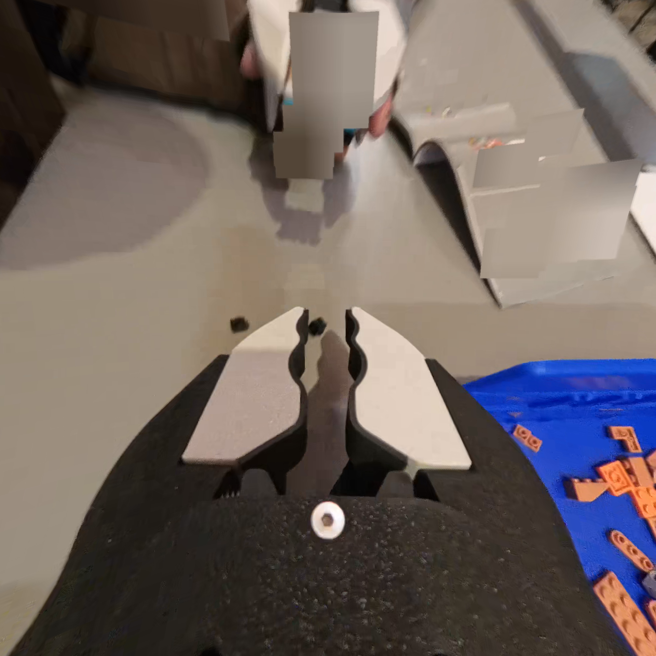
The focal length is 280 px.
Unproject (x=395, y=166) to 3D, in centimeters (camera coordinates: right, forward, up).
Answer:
(6.8, 27.6, 16.2)

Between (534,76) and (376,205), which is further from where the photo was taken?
(534,76)

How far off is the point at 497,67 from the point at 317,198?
363 millimetres

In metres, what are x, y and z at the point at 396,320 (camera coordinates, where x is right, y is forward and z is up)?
(0.051, 0.207, 0.006)

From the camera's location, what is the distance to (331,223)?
9.36 inches

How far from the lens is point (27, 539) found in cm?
13.5

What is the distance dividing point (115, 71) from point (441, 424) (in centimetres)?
39.0

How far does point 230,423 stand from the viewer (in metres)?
0.07

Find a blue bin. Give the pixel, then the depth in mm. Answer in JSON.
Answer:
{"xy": [532, 408], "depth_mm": 139}

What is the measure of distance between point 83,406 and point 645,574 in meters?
0.34

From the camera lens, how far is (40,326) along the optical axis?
0.18 m

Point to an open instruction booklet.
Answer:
(515,239)

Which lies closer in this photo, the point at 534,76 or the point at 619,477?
the point at 619,477

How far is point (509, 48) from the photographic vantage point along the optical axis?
402 mm

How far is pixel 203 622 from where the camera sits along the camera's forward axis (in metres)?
0.04

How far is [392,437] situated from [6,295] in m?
0.26

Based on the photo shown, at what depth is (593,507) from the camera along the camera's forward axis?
168 mm

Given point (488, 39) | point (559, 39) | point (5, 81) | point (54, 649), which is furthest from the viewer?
point (559, 39)

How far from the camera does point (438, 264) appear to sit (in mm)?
232
